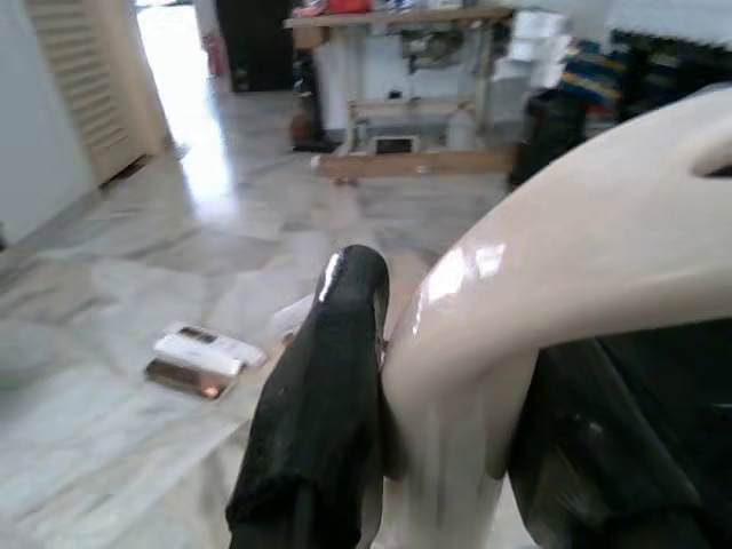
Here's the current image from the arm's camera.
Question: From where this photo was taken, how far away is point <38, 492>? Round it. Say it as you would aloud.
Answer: ninety-four centimetres

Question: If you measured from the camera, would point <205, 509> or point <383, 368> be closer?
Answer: point <383, 368>

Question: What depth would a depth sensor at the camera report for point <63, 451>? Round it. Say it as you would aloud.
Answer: one hundred one centimetres

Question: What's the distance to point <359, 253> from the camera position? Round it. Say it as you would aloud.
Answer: ten centimetres

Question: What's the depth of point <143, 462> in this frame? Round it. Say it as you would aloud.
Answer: ninety-seven centimetres

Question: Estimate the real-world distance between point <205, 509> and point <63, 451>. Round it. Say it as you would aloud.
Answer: thirty-eight centimetres

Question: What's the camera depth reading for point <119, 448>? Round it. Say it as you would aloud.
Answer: one hundred one centimetres

